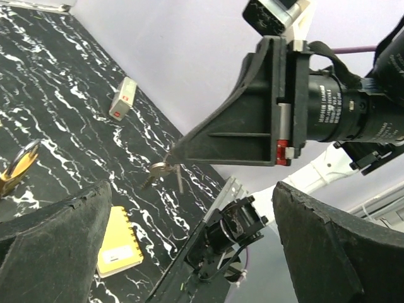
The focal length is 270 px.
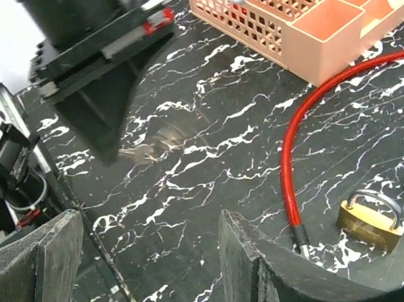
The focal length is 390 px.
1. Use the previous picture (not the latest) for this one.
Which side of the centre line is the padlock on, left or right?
left
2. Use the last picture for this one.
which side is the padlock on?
right
